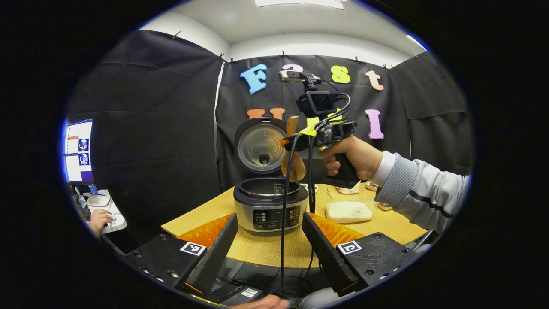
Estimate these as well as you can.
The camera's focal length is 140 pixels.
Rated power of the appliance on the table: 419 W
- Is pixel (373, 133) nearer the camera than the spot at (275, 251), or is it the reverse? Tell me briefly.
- I'd say the spot at (275, 251).
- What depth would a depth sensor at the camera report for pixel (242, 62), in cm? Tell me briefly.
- 102.3cm, roughly.
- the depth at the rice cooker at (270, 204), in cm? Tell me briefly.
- It's roughly 31.5cm from the lens.
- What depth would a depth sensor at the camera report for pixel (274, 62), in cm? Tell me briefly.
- Around 99.2cm.
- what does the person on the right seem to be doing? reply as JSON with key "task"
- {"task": "using a hand-held gripper device at an open cooker"}
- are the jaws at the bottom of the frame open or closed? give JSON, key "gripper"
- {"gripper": "open"}
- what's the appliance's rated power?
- 419 W
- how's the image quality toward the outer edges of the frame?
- black fisheye vignette
